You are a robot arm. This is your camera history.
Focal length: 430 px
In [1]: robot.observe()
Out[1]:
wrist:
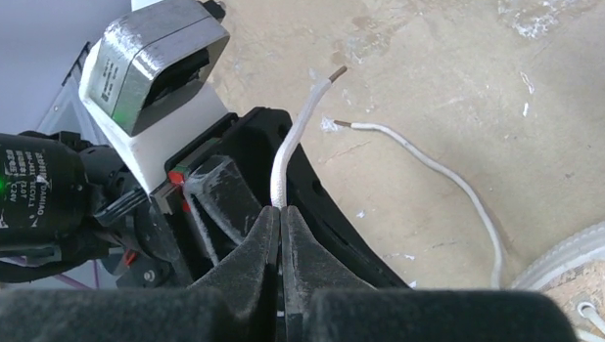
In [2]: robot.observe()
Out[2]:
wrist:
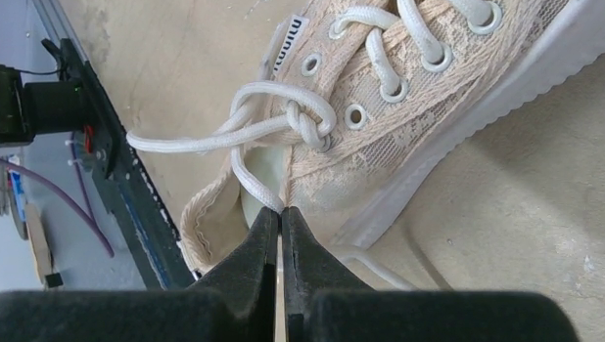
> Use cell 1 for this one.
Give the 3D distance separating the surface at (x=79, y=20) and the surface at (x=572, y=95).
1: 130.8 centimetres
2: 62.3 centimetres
2
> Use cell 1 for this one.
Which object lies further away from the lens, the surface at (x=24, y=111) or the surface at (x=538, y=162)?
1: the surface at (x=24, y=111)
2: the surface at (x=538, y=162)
1
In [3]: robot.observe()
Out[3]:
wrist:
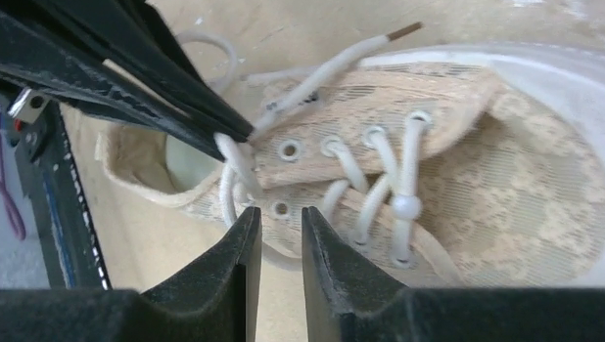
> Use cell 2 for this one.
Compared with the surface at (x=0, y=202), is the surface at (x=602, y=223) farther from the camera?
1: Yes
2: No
2
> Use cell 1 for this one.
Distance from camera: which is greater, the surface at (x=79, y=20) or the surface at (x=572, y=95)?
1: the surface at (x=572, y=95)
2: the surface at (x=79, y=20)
2
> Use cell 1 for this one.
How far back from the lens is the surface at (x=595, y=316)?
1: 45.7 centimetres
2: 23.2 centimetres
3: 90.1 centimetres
2
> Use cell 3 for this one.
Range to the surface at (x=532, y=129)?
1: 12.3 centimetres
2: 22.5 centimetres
1
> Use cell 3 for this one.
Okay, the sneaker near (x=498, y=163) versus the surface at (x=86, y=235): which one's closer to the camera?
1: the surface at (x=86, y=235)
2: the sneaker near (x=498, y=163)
2
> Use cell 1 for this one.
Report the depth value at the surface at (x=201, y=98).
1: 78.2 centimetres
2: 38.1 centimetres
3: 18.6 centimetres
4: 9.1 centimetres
3
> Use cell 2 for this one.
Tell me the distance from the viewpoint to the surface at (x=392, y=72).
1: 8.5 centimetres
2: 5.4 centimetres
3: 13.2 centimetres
3
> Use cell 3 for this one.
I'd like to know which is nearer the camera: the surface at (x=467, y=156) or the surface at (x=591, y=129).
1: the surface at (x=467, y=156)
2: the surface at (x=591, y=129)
2
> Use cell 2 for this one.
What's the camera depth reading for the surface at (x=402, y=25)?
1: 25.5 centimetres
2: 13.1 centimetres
2
